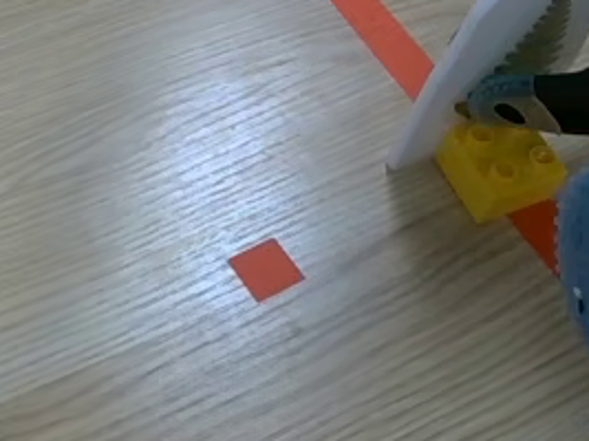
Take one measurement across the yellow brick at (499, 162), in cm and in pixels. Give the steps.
True span ≈ 3.6 cm
Edge pixels: (473, 123), (528, 206)
Span in the image = √((528 - 473)² + (206 - 123)²) = 100 px
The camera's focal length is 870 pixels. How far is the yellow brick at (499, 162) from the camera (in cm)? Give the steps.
Depth = focal length × true span / span in the image = 870 × 3.6 / 100 = 31.3 cm
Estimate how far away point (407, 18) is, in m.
0.373
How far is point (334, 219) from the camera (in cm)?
31.7
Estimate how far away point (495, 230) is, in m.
0.314
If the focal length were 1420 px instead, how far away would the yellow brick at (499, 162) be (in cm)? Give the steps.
Depth = focal length × true span / span in the image = 1420 × 3.6 / 100 = 51.1 cm
